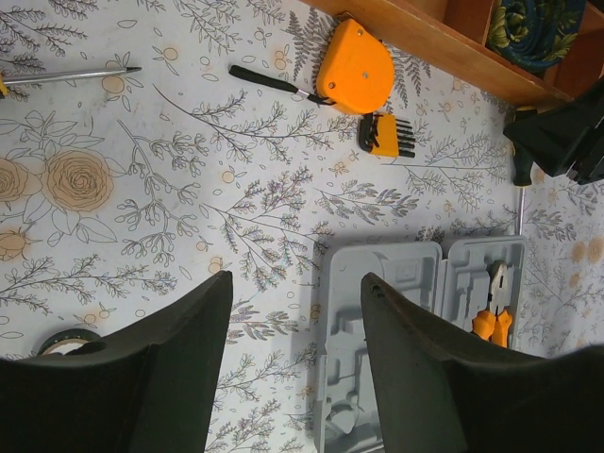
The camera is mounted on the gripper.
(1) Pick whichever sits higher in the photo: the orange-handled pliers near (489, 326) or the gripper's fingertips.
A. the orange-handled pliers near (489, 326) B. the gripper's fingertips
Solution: B
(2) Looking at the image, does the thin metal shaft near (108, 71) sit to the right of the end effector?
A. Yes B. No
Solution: B
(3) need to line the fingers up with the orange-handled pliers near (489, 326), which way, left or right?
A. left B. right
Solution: B
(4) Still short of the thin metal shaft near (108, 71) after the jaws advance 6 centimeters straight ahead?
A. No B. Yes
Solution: B
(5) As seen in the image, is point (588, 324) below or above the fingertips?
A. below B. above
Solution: A
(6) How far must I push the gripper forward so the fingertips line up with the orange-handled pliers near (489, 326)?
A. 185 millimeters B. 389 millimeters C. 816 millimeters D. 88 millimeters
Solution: D
